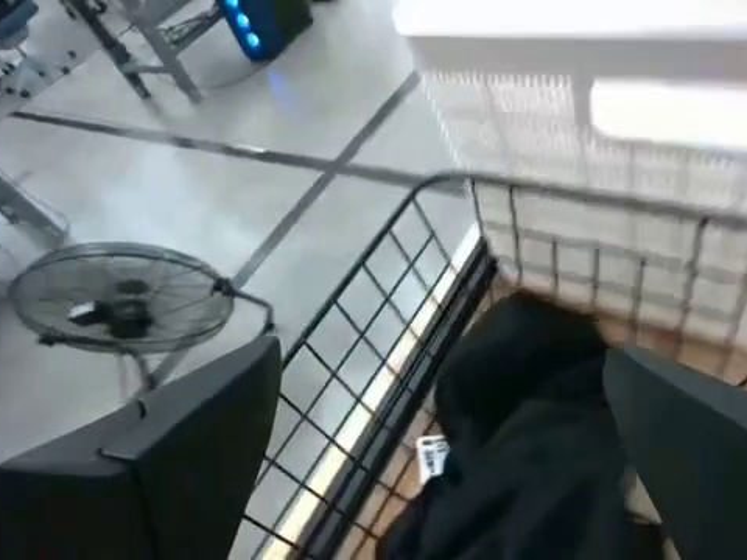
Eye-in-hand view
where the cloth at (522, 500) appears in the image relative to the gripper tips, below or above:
Below.
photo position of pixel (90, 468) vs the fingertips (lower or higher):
Lower.
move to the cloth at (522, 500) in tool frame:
Right 4.3 cm, down 11.4 cm and forward 8.4 cm.
